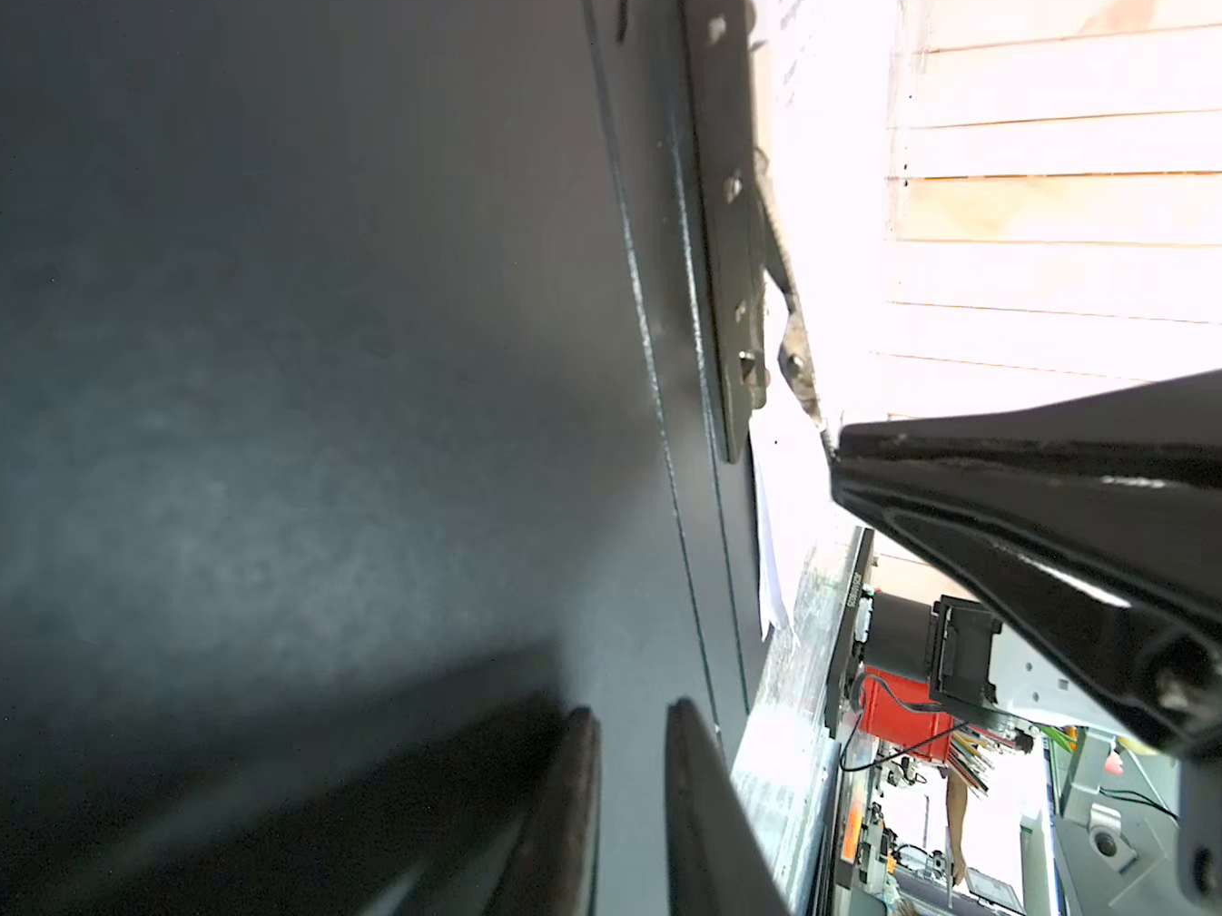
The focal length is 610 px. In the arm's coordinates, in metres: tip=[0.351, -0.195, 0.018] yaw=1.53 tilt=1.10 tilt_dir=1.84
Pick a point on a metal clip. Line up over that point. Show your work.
Metal clip: pixel (729, 251)
Where the gripper would land: (583, 721)
Error right in the image ≈ 0.032 m
Error up in the image ≈ 0.069 m
Image right, in the arm's axes = (cos(yaw), sin(yaw)) = (cos(1.53), sin(1.53)) = (0.041, 0.999)
Image up, in the arm's axes = (-sin(yaw), cos(yaw)) = (-0.999, 0.041)
Move = error right * image right + error up * image up = 0.032 * (0.041, 0.999) + 0.069 * (-0.999, 0.041) = (-0.068, 0.035) m
Target = tip + move = (0.351, -0.195) + (-0.068, 0.035) = (0.283, -0.160) m
Distance to move = sqrt((-0.068)^2 + 0.035^2) = 0.076 m
Lined up to begin with (within 0.02 m)? 0.076 >= 0.02, so no
